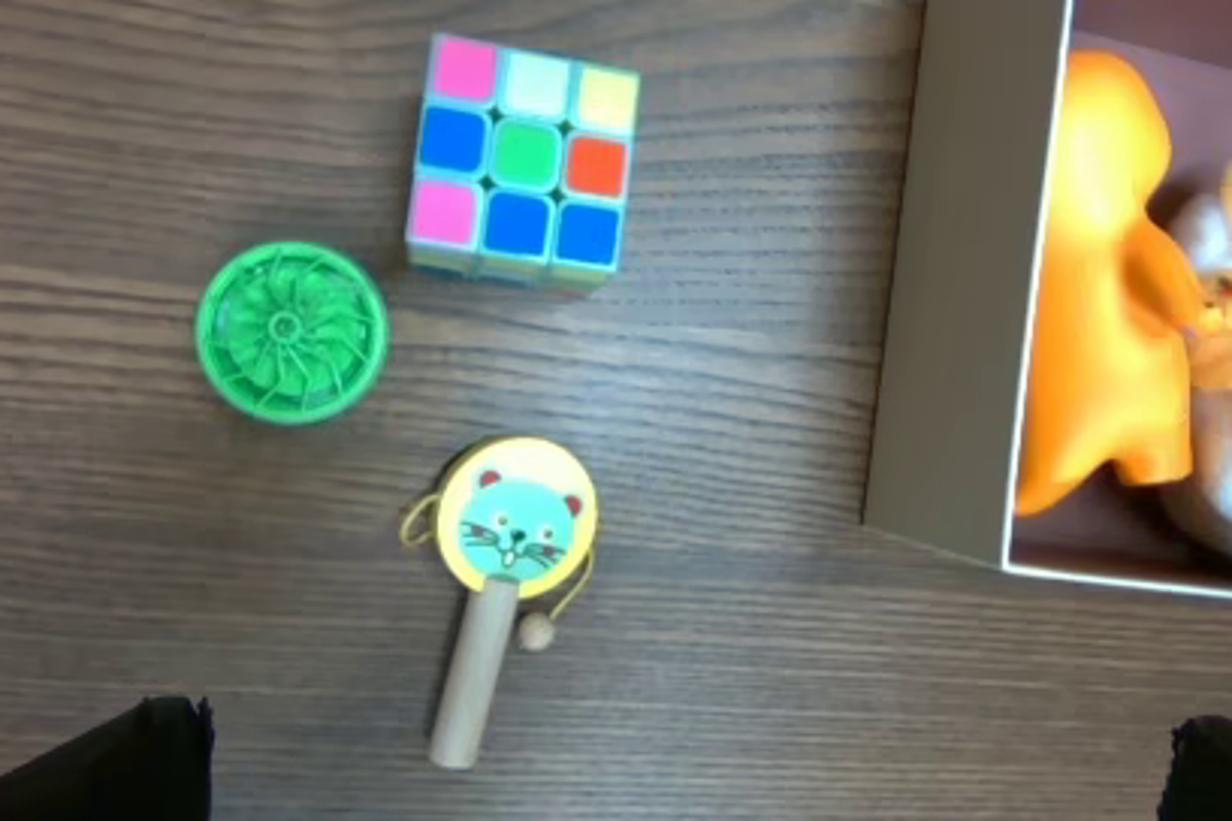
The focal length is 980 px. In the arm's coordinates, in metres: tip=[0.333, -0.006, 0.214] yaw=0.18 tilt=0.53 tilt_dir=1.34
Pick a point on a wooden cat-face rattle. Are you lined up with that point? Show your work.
Wooden cat-face rattle: pixel (517, 514)
Where the gripper would land: (531, 527)
Offset right in the image ≈ -0.004 m
Offset up in the image ≈ 0.004 m
Image right, in the arm's axes = (cos(yaw), sin(yaw)) = (cos(0.18), sin(0.18)) = (0.984, 0.179)
Image up, in the arm's axes = (-sin(yaw), cos(yaw)) = (-0.179, 0.984)
Move = offset right × image right + offset up × image up = -0.004 × (0.984, 0.179) + 0.004 × (-0.179, 0.984) = (-0.005, 0.003) m
Goal = tip + move = (0.333, -0.006) + (-0.005, 0.003) = (0.328, -0.003) m
Length of the move = √((-0.005)² + 0.003²) = 0.006 m
Lined up (within 0.02 m)? 0.006 < 0.02, so yes
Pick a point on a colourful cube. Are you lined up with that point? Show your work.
Colourful cube: pixel (523, 155)
Where the gripper would land: (531, 527)
Offset right in the image ≈ -0.007 m
Offset up in the image ≈ 0.102 m
Image right, in the arm's axes = (cos(yaw), sin(yaw)) = (cos(0.18), sin(0.18)) = (0.984, 0.179)
Image up, in the arm's axes = (-sin(yaw), cos(yaw)) = (-0.179, 0.984)
Move = offset right × image right + offset up × image up = -0.007 × (0.984, 0.179) + 0.102 × (-0.179, 0.984) = (-0.025, 0.099) m
Goal = tip + move = (0.333, -0.006) + (-0.025, 0.099) = (0.308, 0.093) m
Length of the move = √((-0.025)² + 0.099²) = 0.102 m
Lined up (within 0.02 m)? 0.102 ≥ 0.02, so no
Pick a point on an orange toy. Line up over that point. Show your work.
Orange toy: pixel (1121, 297)
Where the gripper would land: (531, 527)
Offset right in the image ≈ 0.166 m
Offset up in the image ≈ 0.071 m
Image right, in the arm's axes = (cos(yaw), sin(yaw)) = (cos(0.18), sin(0.18)) = (0.984, 0.179)
Image up, in the arm's axes = (-sin(yaw), cos(yaw)) = (-0.179, 0.984)
Move = offset right × image right + offset up × image up = 0.166 × (0.984, 0.179) + 0.071 × (-0.179, 0.984) = (0.151, 0.100) m
Goal = tip + move = (0.333, -0.006) + (0.151, 0.100) = (0.484, 0.094) m
Length of the move = √(0.151² + 0.100²) = 0.181 m
Lined up already (within 0.02 m)? 0.181 ≥ 0.02, so no
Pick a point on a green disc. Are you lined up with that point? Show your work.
Green disc: pixel (288, 306)
Where the gripper would land: (531, 527)
Offset right in the image ≈ -0.070 m
Offset up in the image ≈ 0.064 m
Image right, in the arm's axes = (cos(yaw), sin(yaw)) = (cos(0.18), sin(0.18)) = (0.984, 0.179)
Image up, in the arm's axes = (-sin(yaw), cos(yaw)) = (-0.179, 0.984)
Move = offset right × image right + offset up × image up = -0.070 × (0.984, 0.179) + 0.064 × (-0.179, 0.984) = (-0.080, 0.050) m
Goal = tip + move = (0.333, -0.006) + (-0.080, 0.050) = (0.253, 0.044) m
Length of the move = √((-0.080)² + 0.050²) = 0.094 m
Lined up (within 0.02 m)? 0.094 ≥ 0.02, so no
